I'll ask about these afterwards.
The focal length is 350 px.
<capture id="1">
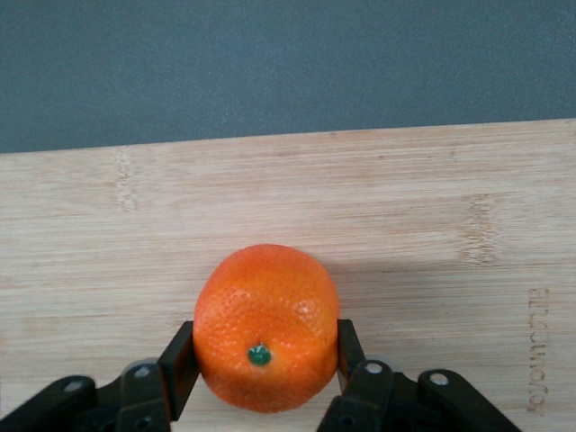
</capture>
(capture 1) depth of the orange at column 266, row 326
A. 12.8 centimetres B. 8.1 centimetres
A. 12.8 centimetres
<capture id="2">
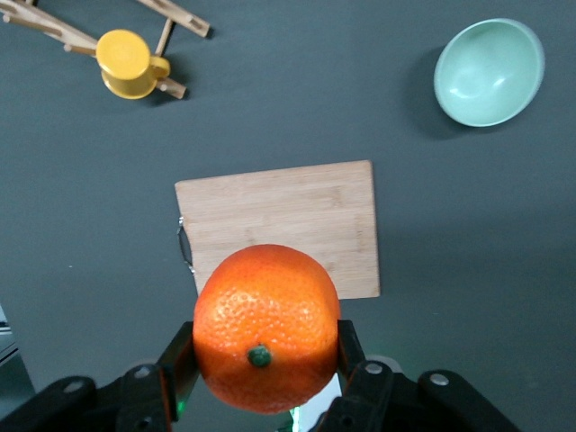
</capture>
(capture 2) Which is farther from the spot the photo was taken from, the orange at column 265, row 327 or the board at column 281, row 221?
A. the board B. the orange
A. the board
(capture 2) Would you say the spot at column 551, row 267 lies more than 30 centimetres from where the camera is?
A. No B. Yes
B. Yes
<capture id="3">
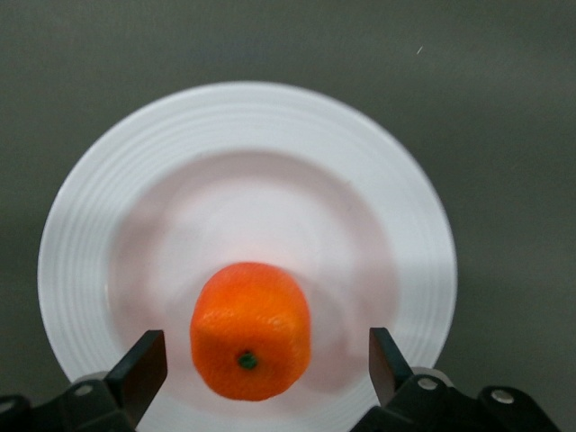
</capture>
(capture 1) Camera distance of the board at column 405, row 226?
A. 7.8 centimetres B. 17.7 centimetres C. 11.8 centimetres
B. 17.7 centimetres
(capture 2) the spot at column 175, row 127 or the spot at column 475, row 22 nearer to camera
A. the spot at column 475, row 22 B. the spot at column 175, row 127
A. the spot at column 475, row 22
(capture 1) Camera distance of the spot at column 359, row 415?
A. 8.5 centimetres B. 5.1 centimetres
A. 8.5 centimetres
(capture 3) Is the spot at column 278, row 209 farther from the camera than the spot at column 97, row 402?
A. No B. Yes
B. Yes
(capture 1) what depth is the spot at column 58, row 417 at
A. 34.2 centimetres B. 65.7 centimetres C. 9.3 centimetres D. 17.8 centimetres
C. 9.3 centimetres
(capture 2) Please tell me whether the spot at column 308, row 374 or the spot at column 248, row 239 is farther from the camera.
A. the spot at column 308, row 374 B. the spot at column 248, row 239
B. the spot at column 248, row 239
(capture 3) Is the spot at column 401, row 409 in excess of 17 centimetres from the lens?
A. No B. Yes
A. No
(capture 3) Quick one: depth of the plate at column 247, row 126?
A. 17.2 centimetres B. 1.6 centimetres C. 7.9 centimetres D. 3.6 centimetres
A. 17.2 centimetres
